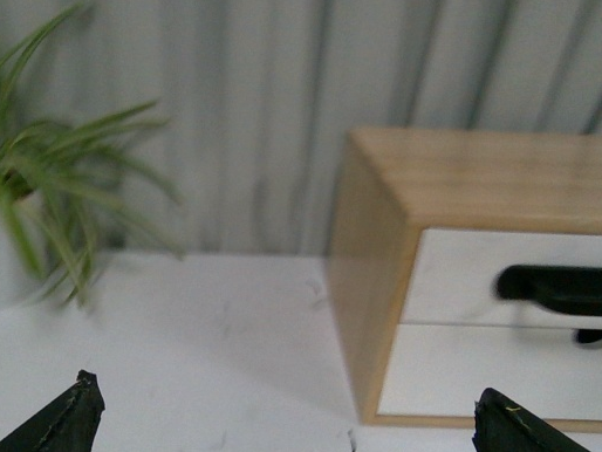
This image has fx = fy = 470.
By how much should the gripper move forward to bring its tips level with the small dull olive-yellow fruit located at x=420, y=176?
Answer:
I can't spot any small dull olive-yellow fruit.
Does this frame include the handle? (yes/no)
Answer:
yes
